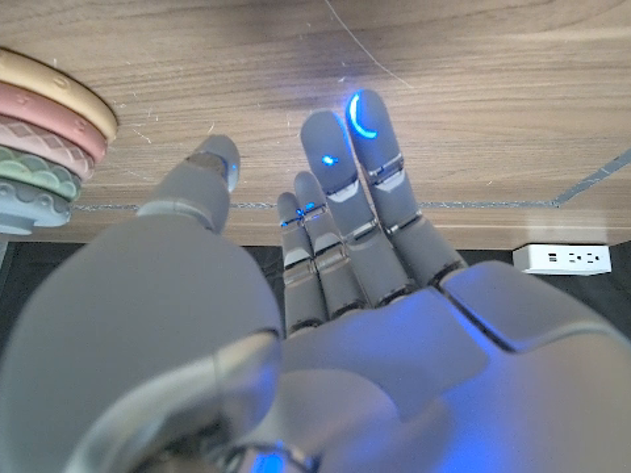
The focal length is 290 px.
Report the depth value at the point at (82,151).
9.0 inches
Please tell me whether the point at (274,204) or the point at (313,54) is farther from the camera.
The point at (274,204)
Compare the point at (34,38) with the point at (487,44): which one is closer to the camera?
The point at (487,44)
Estimate the real-world distance between the point at (274,204) and the point at (481,38).
12.4 inches
i need the depth for the point at (481,38)
6.0 inches
What's the camera's distance to the point at (373,45)?
6.5 inches
